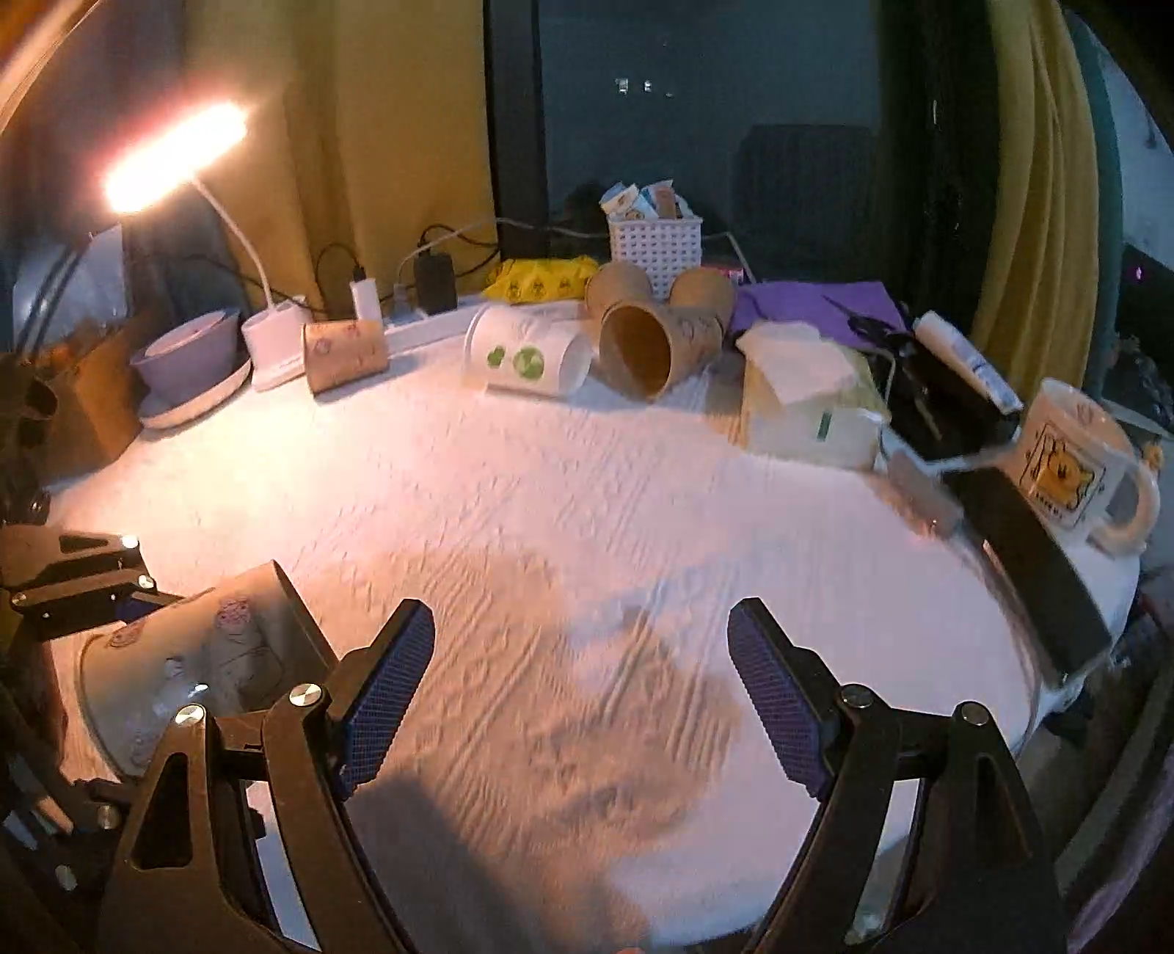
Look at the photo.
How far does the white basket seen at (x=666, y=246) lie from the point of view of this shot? Around 42.8 cm.
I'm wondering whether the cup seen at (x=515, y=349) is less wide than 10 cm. yes
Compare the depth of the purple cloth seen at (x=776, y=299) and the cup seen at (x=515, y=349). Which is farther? That would be the purple cloth.
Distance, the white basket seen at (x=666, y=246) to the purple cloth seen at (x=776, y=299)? I'd say 13.0 cm.
